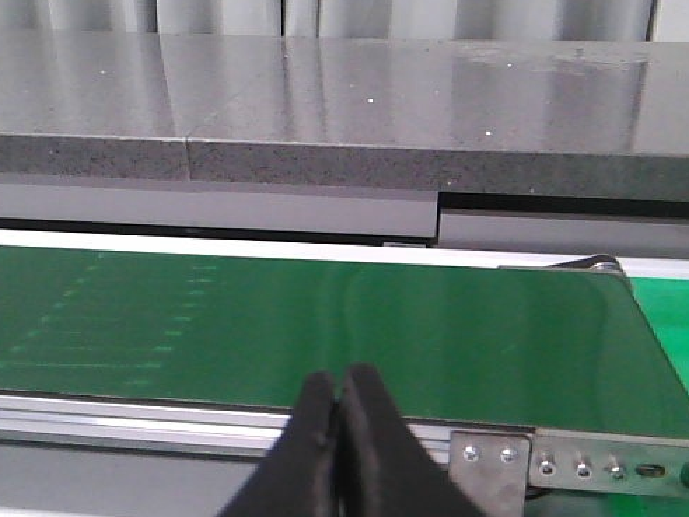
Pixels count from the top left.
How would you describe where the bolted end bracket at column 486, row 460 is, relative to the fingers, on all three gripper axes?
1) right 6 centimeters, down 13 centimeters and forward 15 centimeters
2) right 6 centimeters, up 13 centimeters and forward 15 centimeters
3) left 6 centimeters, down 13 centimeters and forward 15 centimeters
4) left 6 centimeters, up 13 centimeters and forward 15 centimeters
1
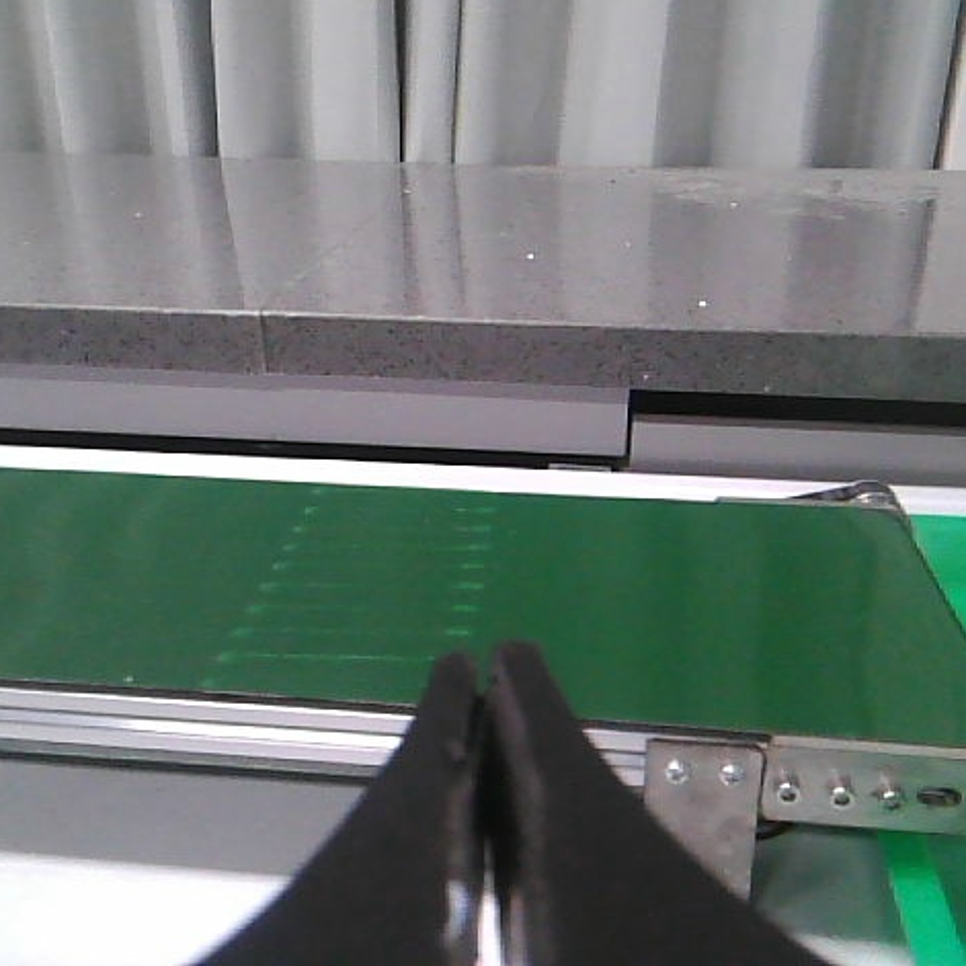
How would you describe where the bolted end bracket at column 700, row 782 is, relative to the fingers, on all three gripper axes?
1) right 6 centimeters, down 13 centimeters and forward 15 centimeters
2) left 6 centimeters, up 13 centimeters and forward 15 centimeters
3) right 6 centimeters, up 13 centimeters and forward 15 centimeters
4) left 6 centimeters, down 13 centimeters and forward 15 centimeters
1
